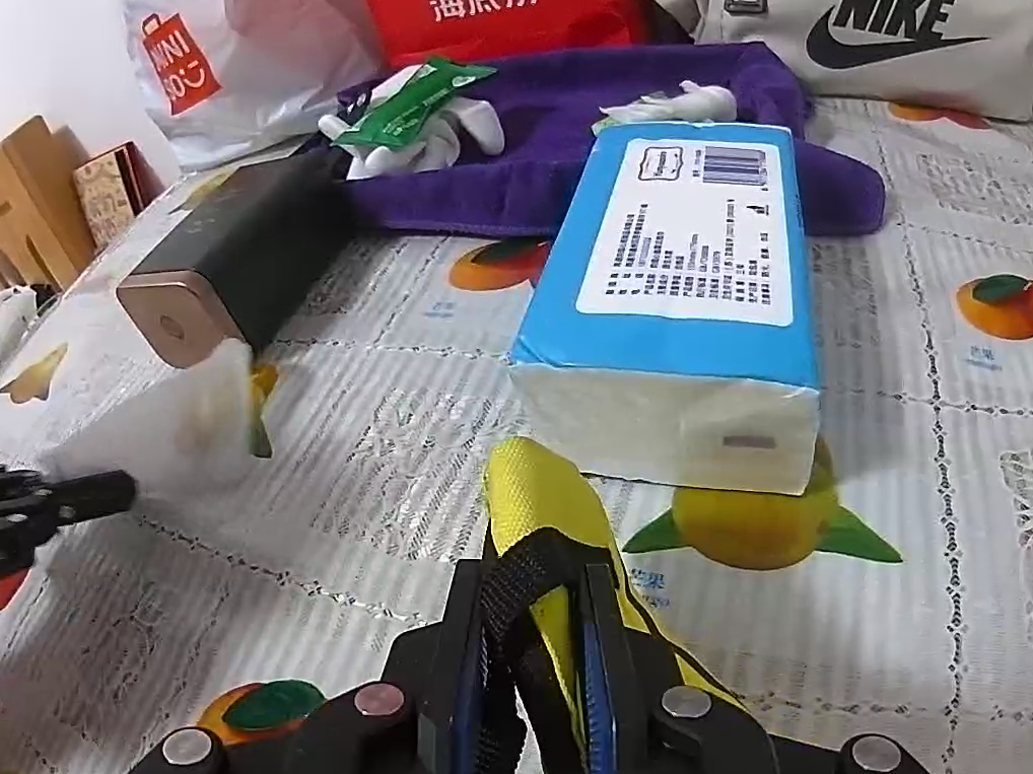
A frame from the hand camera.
Would a depth camera at this viewpoint give the blue tissue pack a greater depth reading than the green packet at pixel (393,122)?
Answer:
no
Looking from the camera, where would a wedge on the blue tissue pack stop it from drifting sideways into the green packet at pixel (393,122), left or right?
Answer:
left
In standard image pixel coordinates, would the check x(the green packet at pixel (393,122)) > x(the blue tissue pack) pass?
Answer:
no
Suppose both were swapped for identical balls at the same spots. Which ball would appear tinier, the blue tissue pack or the green packet at pixel (393,122)?
Answer:
the green packet
